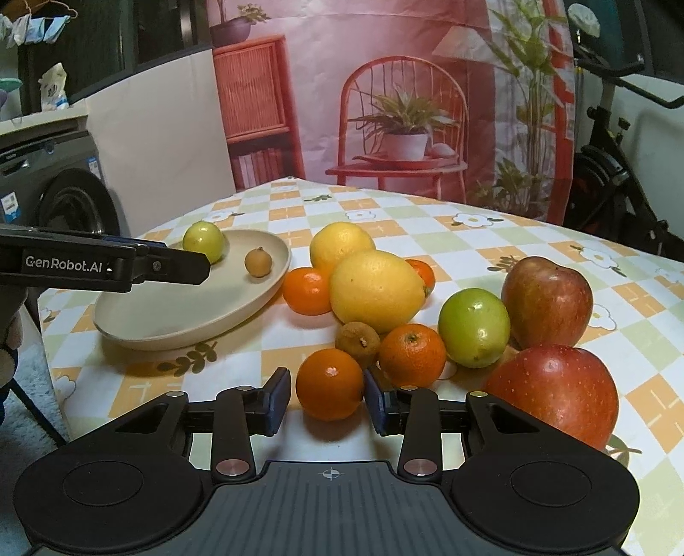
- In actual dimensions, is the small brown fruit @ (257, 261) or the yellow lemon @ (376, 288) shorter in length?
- the small brown fruit
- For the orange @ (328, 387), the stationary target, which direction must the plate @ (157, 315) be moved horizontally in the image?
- right
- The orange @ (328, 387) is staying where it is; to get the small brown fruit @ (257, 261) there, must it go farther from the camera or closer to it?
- closer
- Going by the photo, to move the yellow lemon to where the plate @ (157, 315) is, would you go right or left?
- left
